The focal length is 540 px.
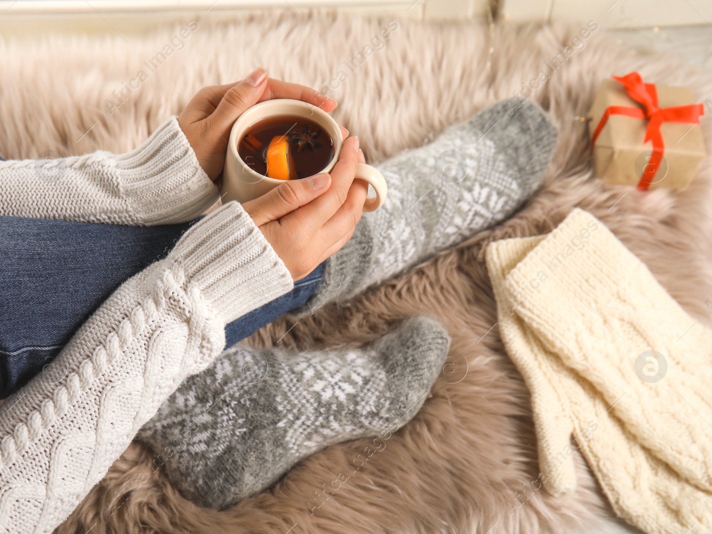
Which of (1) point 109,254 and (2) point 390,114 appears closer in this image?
(1) point 109,254

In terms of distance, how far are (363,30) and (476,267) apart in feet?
1.76

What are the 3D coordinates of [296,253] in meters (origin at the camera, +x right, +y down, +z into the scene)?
(-0.06, -0.01, 0.57)

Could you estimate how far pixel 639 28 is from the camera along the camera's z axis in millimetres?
1153

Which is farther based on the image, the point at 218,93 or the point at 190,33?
the point at 190,33

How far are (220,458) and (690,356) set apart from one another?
68 cm

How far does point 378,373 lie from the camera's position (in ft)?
2.54

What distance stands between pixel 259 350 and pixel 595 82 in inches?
30.5

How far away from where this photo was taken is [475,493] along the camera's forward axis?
0.72 meters

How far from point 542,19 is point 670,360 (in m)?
0.73

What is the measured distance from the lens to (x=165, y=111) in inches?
37.6

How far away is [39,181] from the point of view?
634 mm

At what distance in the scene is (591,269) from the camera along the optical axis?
2.72 feet

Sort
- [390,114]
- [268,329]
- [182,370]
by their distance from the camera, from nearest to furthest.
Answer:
[182,370], [268,329], [390,114]

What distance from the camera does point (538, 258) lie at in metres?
0.83

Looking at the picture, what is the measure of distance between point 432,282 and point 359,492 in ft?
1.13

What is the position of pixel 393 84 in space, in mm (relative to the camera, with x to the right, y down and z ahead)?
(70, -346, 1024)

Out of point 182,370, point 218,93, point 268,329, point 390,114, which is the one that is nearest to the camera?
point 182,370

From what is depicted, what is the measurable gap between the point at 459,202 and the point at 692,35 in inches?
28.5

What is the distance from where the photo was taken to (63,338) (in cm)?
57

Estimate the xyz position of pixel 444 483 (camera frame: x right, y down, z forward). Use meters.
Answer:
(0.12, 0.29, 0.73)

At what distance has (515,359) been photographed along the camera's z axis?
0.81 meters
